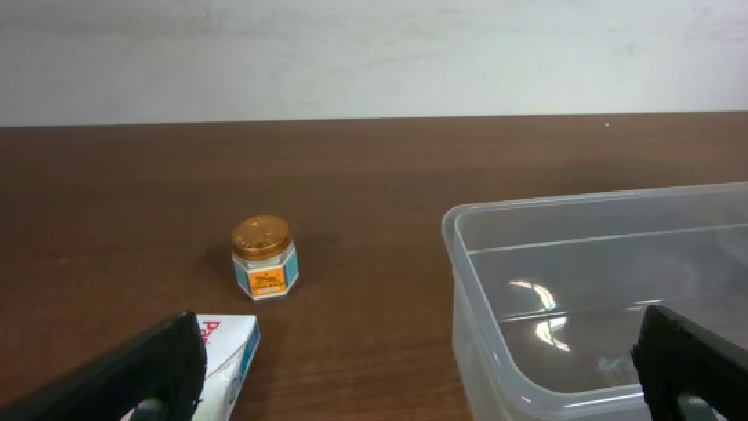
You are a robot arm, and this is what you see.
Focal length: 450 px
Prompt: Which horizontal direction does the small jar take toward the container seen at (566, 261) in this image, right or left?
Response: right

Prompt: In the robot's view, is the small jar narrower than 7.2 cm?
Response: yes

